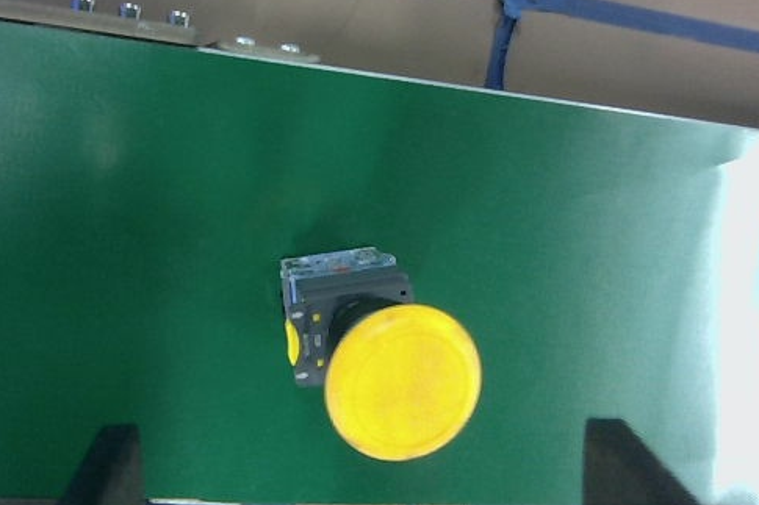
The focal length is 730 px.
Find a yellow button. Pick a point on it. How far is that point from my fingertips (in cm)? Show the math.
Where the fingertips would meet: at (356, 440), depth ≈ 16.0 cm
Yellow button: at (401, 390), depth ≈ 19.6 cm
Forward = object depth − fingertip depth = 19.6 − 16.0 = 3.6 cm
Right of the fingertips ≈ 1.5 cm
Down from the fingertips ≈ -0.1 cm
Distance = √(forward² + right² + down²) = √(3.6² + 1.5² + (-0.1)²) = 3.9 cm
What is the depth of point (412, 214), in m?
0.244
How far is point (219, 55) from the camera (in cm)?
22.4
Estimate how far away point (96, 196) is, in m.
0.222
